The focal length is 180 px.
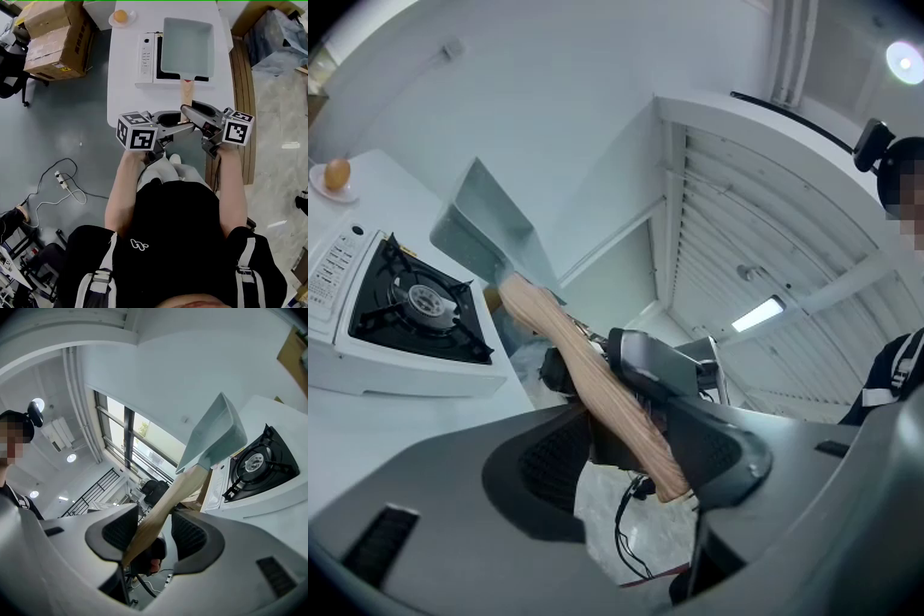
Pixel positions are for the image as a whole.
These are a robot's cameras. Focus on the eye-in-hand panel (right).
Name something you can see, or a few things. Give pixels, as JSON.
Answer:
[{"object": "handle", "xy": [595, 382]}, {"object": "pan", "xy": [490, 235]}, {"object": "bare burner", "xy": [418, 301]}]

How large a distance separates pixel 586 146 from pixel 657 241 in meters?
1.973

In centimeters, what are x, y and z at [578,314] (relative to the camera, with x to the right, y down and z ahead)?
(-64.7, 11.3, 307.1)

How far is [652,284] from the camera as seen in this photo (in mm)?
4311

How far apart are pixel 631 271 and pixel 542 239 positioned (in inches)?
77.48

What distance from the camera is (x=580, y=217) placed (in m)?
1.497

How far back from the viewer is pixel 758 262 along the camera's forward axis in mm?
1686

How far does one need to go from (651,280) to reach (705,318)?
164.1 cm

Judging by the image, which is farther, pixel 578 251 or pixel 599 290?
pixel 599 290

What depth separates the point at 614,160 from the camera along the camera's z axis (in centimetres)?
124.3

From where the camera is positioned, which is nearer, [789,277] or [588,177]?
[588,177]

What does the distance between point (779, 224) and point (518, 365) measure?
2.634 meters

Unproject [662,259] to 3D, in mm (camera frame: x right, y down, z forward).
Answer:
(864, -922, 3270)

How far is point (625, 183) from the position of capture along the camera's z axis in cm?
148.8

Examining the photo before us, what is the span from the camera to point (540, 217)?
125.6 cm

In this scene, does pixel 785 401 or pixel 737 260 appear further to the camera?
pixel 785 401

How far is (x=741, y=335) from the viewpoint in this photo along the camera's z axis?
2760mm

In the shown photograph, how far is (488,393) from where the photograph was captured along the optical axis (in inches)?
10.86
